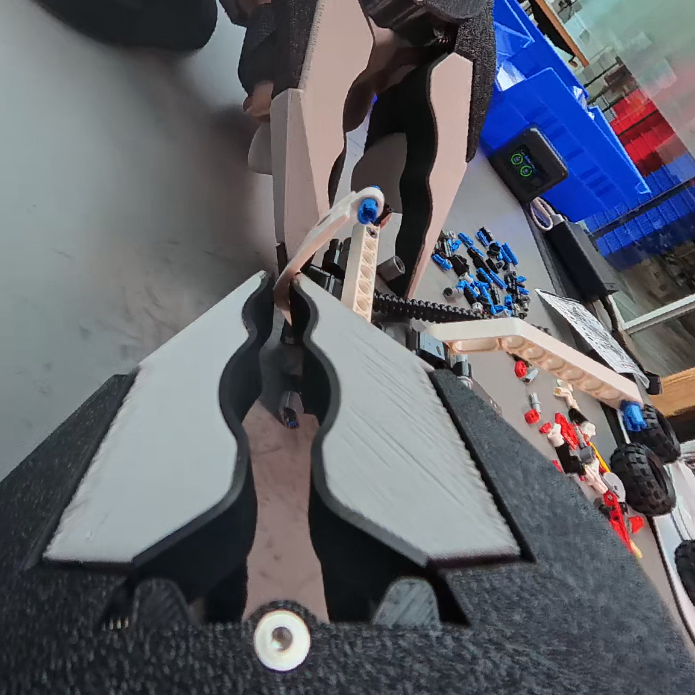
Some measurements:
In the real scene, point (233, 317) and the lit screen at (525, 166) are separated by 23.0 inches, point to point.
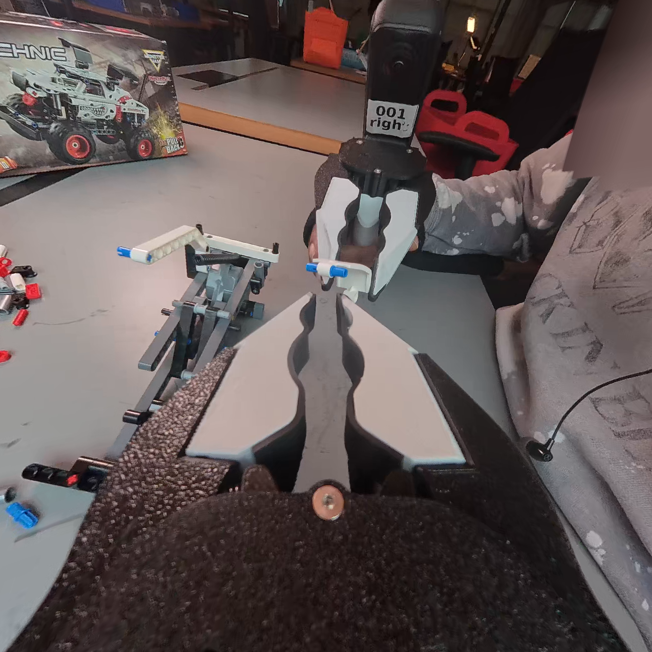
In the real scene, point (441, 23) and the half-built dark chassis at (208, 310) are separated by 9.0 inches, point to point.
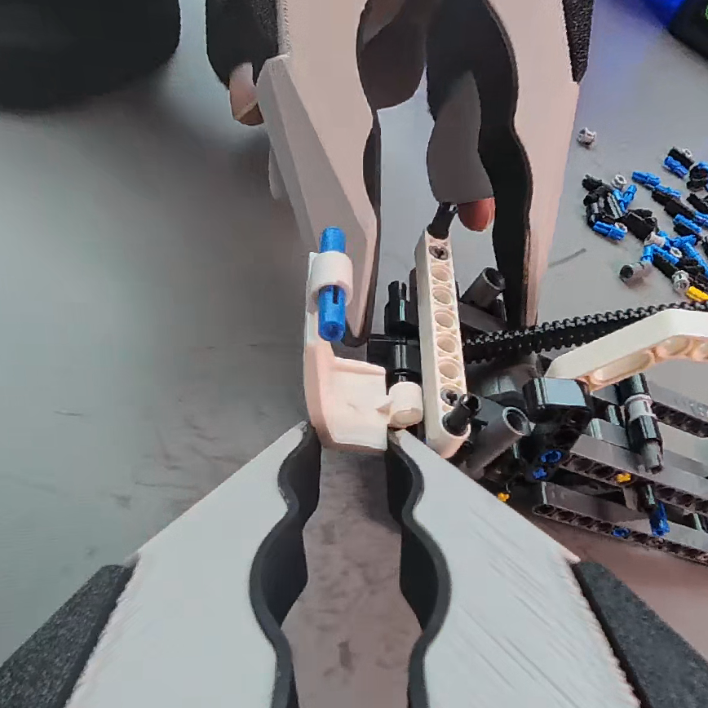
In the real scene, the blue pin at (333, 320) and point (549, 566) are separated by 2.8 inches, point to point.
